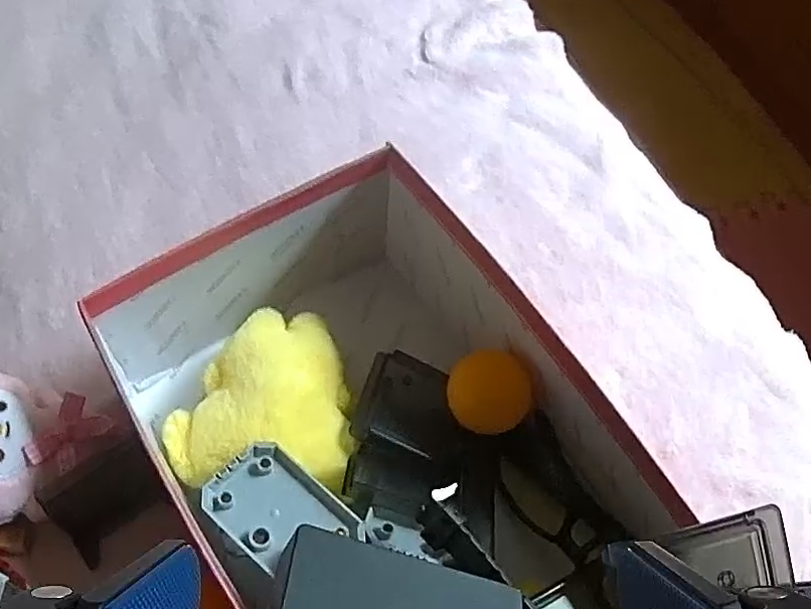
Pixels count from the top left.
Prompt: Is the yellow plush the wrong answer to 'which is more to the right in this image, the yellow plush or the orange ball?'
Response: Yes.

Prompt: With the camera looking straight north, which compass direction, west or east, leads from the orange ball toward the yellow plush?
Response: West.

